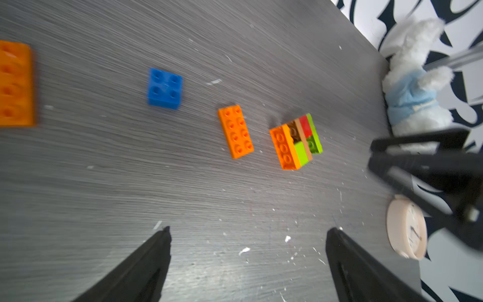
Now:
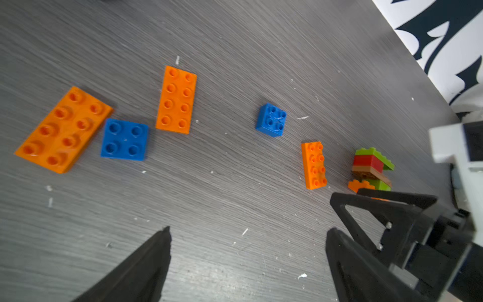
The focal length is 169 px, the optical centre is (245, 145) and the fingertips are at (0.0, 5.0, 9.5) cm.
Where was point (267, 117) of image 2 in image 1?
[150, 84]
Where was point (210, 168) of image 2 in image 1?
[86, 163]
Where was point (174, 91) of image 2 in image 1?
out of view
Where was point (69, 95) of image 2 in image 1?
out of view
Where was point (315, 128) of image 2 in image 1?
[232, 92]
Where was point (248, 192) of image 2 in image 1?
[153, 179]
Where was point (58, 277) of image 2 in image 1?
out of view
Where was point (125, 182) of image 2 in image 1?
out of view
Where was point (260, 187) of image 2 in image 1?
[170, 170]
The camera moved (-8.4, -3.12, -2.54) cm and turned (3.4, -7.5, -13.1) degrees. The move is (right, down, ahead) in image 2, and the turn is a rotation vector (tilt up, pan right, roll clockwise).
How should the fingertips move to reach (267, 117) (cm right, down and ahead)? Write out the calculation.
In image 1: (150, 84)
Lens distortion: small
With the camera's turn undone = (150, 84) rotated by (-3.4, 7.5, 13.1) degrees = (192, 82)
Shift in x = 192 − 267 = -75 px
Pixels from centre = 192 − 245 = -53 px
Depth = (focal length × move right − pixels from centre × move ahead) / shift = (169 × (-8.4) − (-53) × (-2.54)) / (-75) = (-1419.6 − 134.62) / (-75) = -1554.22 / (-75) = 20.7 cm
Right of the camera ≈ 2.6 cm
Down from the camera ≈ -3.3 cm
From the fingertips = (right, down, depth) − fingertips = (2.6, -3.3, 20.7) − (0.0, 5.0, 9.5) = (2.6, -8.3, 11.2) cm
Between the fingers? no
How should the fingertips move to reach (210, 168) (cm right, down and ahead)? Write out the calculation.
In image 1: (86, 163)
Lens distortion: small
With the camera's turn undone = (86, 163) rotated by (-3.4, 7.5, 13.1) degrees = (122, 140)
Shift in x = 122 − 210 = -88 px
Pixels from centre = 122 − 245 = -123 px
Depth = (focal length × move right − pixels from centre × move ahead) / shift = (169 × (-8.4) − (-123) × (-2.54)) / (-88) = (-1419.6 − 312.42) / (-88) = -1732.02 / (-88) = 19.7 cm
Right of the camera ≈ -4.1 cm
Down from the camera ≈ 2.5 cm
From the fingertips = (right, down, depth) − fingertips = (-4.1, 2.5, 19.7) − (0.0, 5.0, 9.5) = (-4.1, -2.5, 10.2) cm
Between the fingers? no
